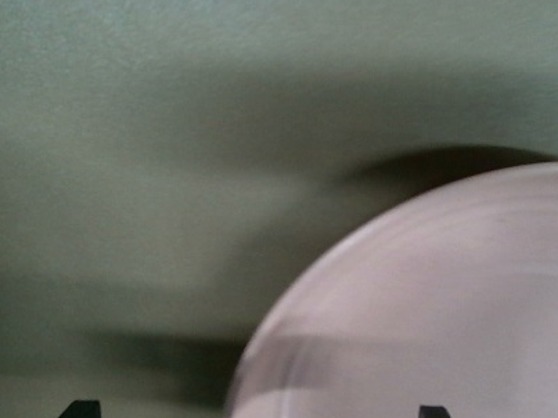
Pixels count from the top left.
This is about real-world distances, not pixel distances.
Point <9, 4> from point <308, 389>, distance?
0.152m
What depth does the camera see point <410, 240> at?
0.168m
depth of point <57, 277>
0.178m
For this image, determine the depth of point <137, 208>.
0.171m
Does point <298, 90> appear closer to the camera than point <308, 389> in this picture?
Yes
